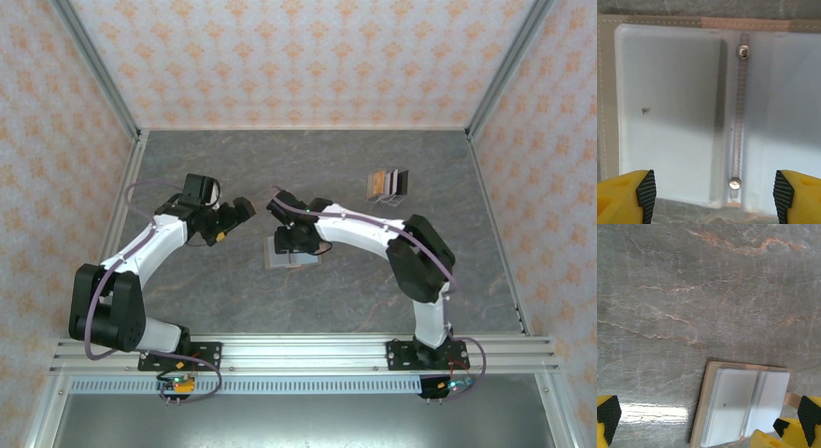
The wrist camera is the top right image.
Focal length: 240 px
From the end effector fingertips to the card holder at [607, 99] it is 9 centimetres.
